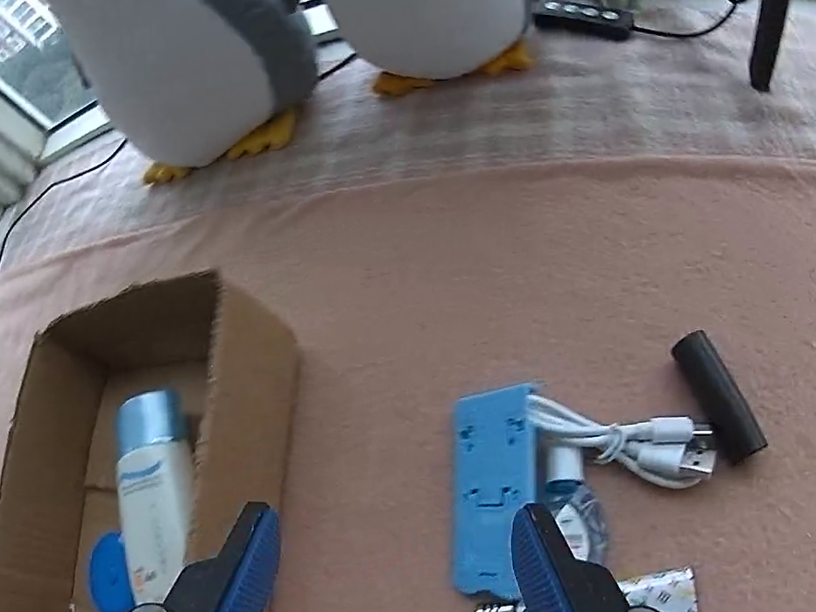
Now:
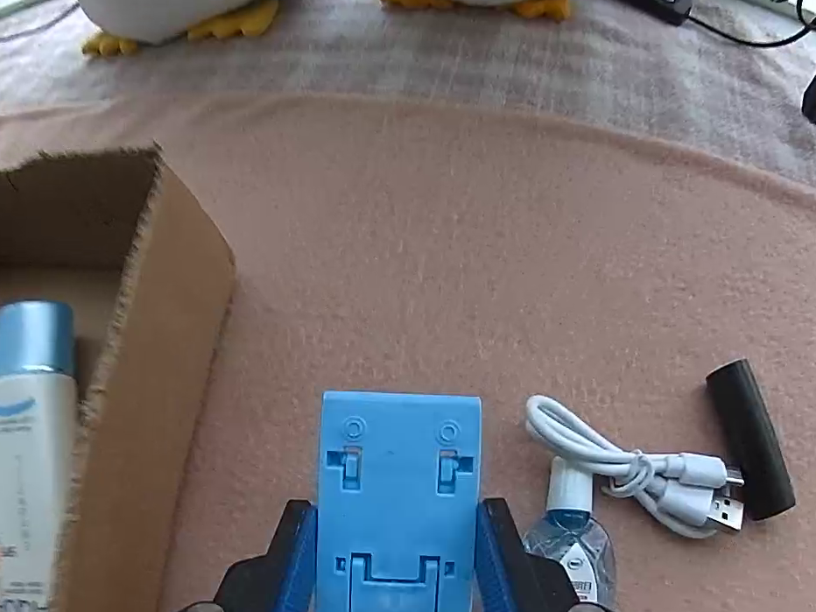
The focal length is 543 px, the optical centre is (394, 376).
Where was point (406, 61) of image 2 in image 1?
[404, 144]
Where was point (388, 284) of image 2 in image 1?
[411, 332]
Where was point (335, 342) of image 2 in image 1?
[379, 384]
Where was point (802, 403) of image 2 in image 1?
[772, 355]
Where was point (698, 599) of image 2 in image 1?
[689, 541]
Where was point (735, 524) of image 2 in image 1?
[707, 469]
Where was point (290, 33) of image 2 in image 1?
[309, 138]
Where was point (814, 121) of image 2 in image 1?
[763, 89]
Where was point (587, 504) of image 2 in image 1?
[577, 474]
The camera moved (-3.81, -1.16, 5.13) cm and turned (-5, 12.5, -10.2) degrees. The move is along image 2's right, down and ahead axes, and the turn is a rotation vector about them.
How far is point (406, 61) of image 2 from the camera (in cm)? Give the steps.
In image 1: (404, 144)
Lens distortion: too large to triangulate
Depth ≈ 23.3 cm
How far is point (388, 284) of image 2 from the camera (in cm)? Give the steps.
In image 1: (411, 332)
Lens distortion: small
Without the rotation = (411, 332) rotated by (5, -12.5, 10.2) degrees = (304, 276)
Parallax in x = 304 − 388 = -84 px
Pixels from centre = 304 − 394 = -90 px
Depth = (focal length × move right − pixels from centre × move ahead) / parallax = (543 × (-3.81) − (-90) × 5.13) / (-84) = (-2068.83 − (-461.7)) / (-84) = -1607.13 / (-84) = 19.1 cm
